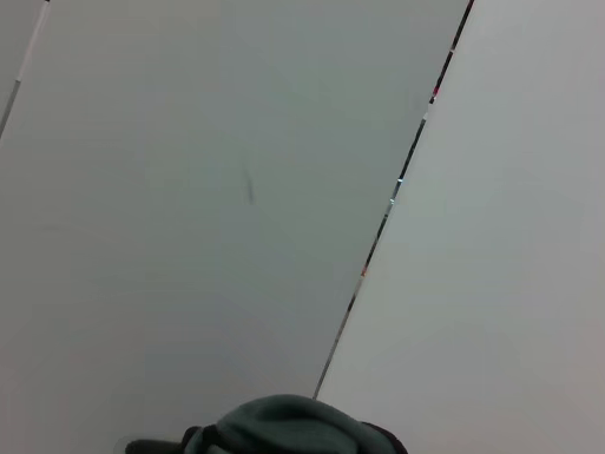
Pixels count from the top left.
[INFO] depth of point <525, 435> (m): 0.572
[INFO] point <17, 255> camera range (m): 0.647
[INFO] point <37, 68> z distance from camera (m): 0.623
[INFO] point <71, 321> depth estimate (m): 0.677
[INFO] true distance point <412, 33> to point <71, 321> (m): 0.452
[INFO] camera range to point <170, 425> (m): 0.736
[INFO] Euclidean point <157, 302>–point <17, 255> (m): 0.137
